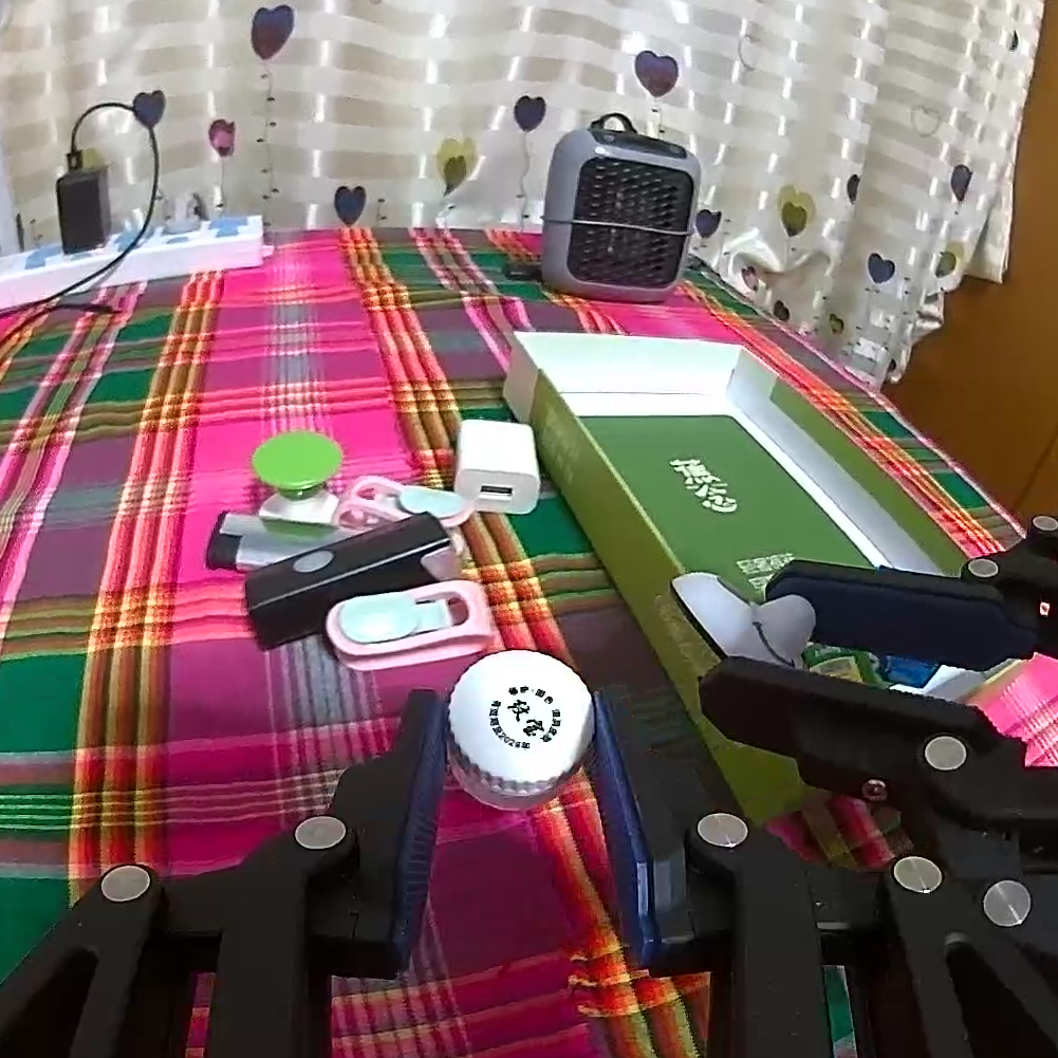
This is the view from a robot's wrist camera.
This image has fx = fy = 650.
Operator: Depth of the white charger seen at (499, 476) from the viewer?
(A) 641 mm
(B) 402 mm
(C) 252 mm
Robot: (C)
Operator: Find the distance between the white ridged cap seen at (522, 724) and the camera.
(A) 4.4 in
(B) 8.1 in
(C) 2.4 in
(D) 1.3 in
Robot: (A)
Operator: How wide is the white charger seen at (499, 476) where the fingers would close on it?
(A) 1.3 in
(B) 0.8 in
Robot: (A)
